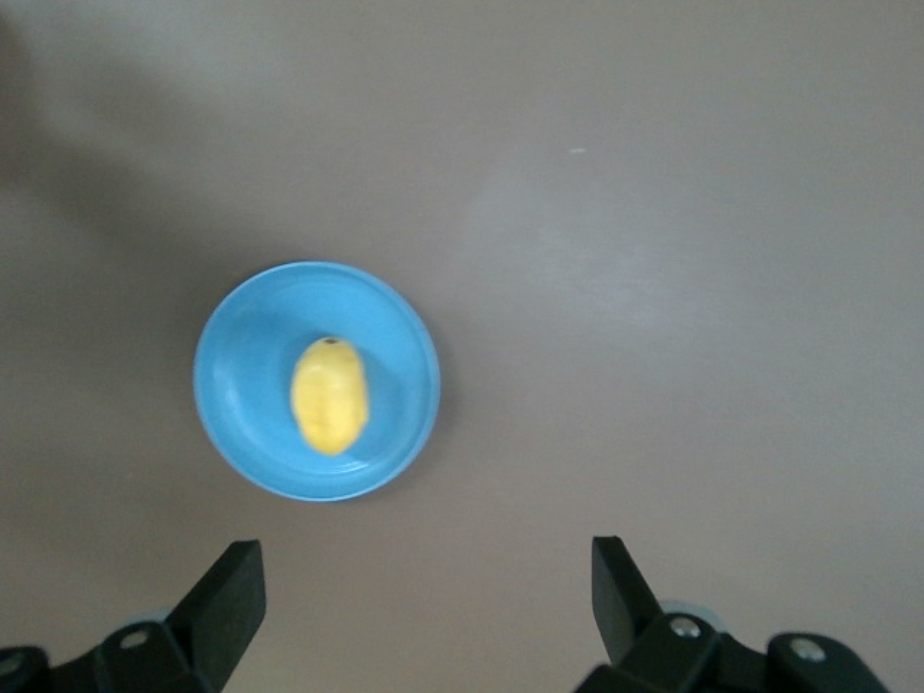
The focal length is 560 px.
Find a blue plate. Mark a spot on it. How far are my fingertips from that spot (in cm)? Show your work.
Where the fingertips would meet: pixel (428, 552), depth ~ 16.4 cm
Blue plate: pixel (296, 303), depth ~ 45.4 cm
Ahead = object depth - fingertip depth = 45.4 - 16.4 = 29.0 cm
Right of the fingertips ~ -12.7 cm
Down from the fingertips ~ -9.6 cm
Straight-line distance = sqrt(ahead**2 + right**2 + down**2) = sqrt(29.0**2 + (-12.7)**2 + (-9.6)**2) = 33.1 cm
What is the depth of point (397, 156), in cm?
44.5
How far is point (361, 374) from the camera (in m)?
0.428
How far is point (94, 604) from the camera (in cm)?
49.9
